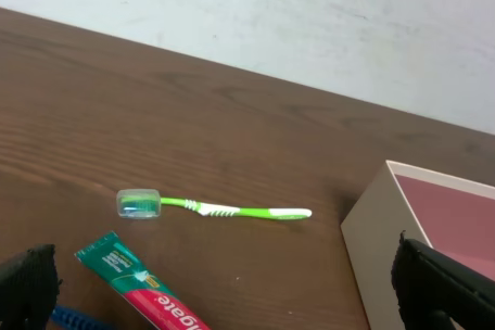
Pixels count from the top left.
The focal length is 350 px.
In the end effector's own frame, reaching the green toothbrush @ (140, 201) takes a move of 7 centimeters to the left, 11 centimeters down and 18 centimeters forward.
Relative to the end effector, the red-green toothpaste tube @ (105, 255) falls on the left.
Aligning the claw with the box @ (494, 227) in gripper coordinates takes 28 centimeters to the right and 16 centimeters down.
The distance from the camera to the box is 35 centimeters.
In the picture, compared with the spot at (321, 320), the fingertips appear higher.
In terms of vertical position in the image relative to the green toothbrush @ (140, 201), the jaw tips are further down.
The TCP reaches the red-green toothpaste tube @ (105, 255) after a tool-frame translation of 8 centimeters to the left, 12 centimeters down and 12 centimeters forward.
